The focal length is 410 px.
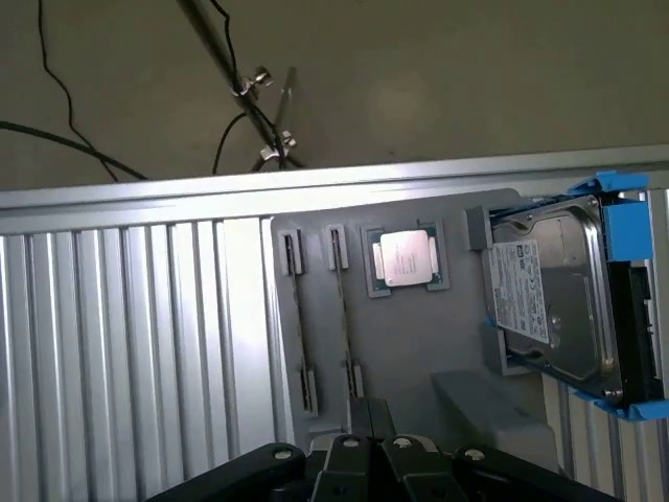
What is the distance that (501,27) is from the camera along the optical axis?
1231 millimetres

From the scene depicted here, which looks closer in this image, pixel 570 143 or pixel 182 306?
pixel 182 306

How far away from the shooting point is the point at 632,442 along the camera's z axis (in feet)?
1.120

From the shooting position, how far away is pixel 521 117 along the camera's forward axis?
1.213 m

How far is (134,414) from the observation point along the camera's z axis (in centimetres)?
34.4

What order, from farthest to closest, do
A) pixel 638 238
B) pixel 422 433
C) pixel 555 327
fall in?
1. pixel 422 433
2. pixel 555 327
3. pixel 638 238

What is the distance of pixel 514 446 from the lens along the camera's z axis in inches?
7.75

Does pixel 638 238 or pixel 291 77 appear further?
pixel 291 77

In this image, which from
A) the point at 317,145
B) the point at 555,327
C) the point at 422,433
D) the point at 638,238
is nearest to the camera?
the point at 638,238

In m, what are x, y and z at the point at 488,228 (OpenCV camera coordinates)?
(0.113, -0.020, 0.298)

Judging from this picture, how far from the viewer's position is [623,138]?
3.960 ft

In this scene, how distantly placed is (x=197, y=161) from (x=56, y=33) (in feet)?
1.905

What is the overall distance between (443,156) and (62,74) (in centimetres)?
115.6

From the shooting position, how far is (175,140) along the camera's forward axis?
1.194 m

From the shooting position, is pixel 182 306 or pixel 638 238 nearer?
pixel 638 238

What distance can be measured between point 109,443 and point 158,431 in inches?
1.66

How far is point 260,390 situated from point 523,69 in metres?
1.272

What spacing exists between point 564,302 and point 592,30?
1.401 meters

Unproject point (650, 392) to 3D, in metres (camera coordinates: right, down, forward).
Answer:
(0.144, 0.062, 0.184)

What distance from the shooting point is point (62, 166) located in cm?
119.2

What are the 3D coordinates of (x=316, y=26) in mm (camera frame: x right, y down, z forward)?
(-52, -689, 1228)

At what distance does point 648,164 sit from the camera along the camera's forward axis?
344 mm

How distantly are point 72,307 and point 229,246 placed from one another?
143 mm
